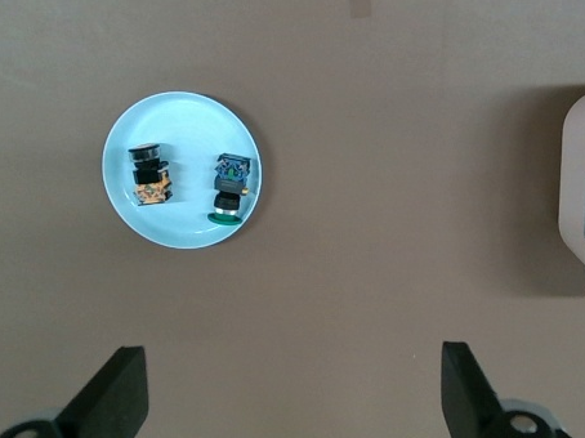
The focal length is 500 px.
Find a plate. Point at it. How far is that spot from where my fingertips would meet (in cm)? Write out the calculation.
Where the fingertips would meet: at (297, 354), depth ≈ 16.4 cm
Plate: at (193, 128), depth ≈ 58.2 cm
Ahead = object depth - fingertip depth = 58.2 - 16.4 = 41.8 cm
Right of the fingertips ≈ -14.7 cm
Down from the fingertips ≈ -10.6 cm
Straight-line distance = √(ahead² + right² + down²) = √(41.8² + (-14.7)² + (-10.6)²) = 45.6 cm
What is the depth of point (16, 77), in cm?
57.9
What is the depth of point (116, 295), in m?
0.627
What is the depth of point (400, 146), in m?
0.582
